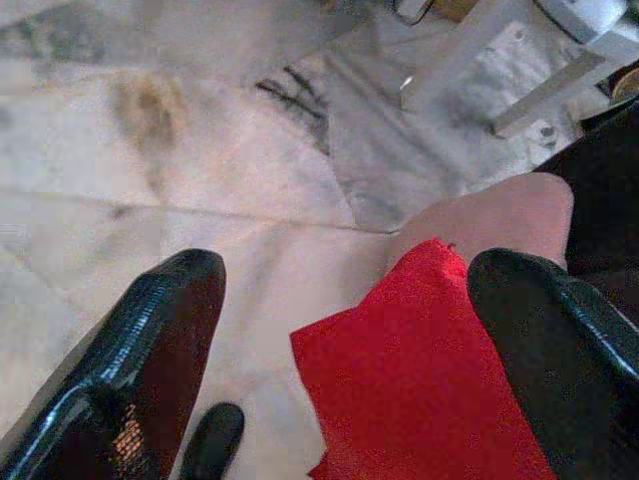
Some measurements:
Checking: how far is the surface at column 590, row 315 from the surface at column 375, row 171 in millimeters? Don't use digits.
eight hundred sixteen millimetres

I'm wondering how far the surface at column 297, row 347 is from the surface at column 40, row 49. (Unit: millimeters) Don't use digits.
seven hundred forty-five millimetres

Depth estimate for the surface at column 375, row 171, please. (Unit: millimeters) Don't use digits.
eight hundred sixty-two millimetres

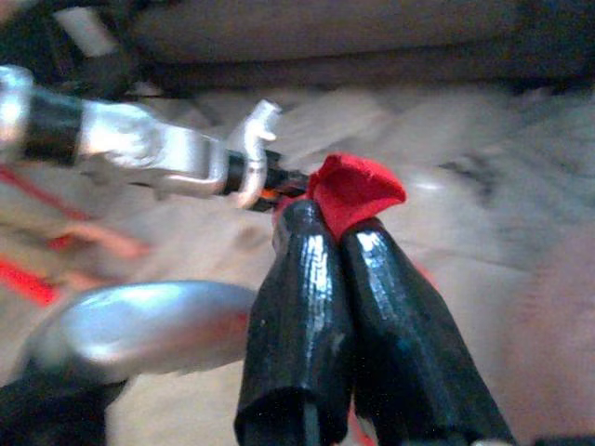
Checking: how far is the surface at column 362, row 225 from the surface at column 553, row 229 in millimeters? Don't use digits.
one thousand forty-seven millimetres

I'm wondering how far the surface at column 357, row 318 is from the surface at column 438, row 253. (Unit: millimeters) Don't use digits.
nine hundred seventy-nine millimetres

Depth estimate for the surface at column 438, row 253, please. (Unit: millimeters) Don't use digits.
nine hundred seventy-one millimetres

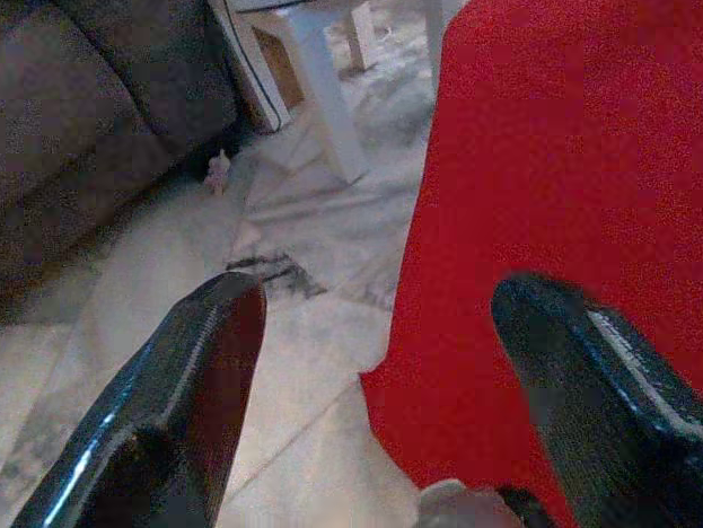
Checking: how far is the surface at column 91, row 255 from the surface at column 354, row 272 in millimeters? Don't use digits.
five hundred seventy-two millimetres

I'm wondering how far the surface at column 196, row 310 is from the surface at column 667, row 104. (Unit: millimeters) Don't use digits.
two hundred ninety millimetres

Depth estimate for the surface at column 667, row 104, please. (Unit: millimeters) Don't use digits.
two hundred fifty-five millimetres

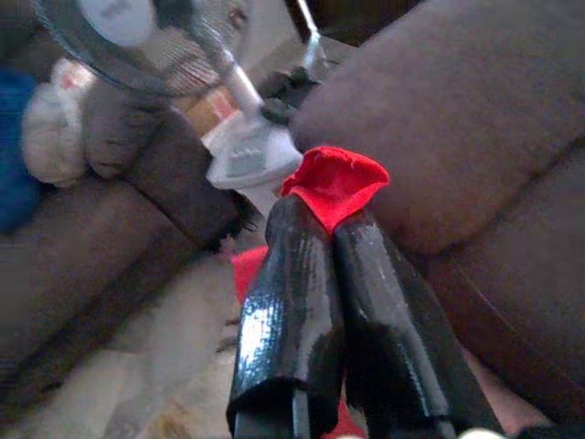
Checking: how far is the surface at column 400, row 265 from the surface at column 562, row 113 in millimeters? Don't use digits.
four hundred forty-six millimetres

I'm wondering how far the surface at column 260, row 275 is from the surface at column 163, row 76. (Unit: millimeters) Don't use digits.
six hundred eighty-one millimetres

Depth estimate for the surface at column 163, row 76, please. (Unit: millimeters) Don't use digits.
six hundred fifty-three millimetres

